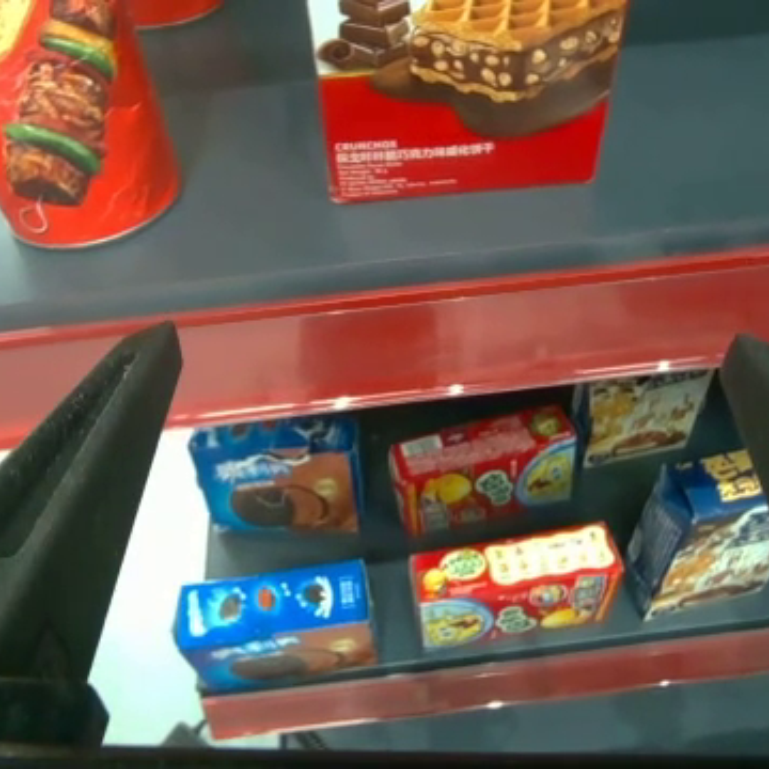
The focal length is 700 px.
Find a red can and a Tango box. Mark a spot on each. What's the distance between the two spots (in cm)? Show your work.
Red can: pixel (26, 65), depth ≈ 20.8 cm
Tango box: pixel (464, 82), depth ≈ 22.4 cm
Difference across the image ≈ 13.3 cm
Depth difference = 22.4 − 20.8 = 1.6 cm
Straight-line distance = √(difference across the image² + depth difference²) = √(13.3² + 1.6²) = 13.4 cm
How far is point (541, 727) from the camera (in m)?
0.568
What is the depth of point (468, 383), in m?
0.245
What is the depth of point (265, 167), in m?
0.277
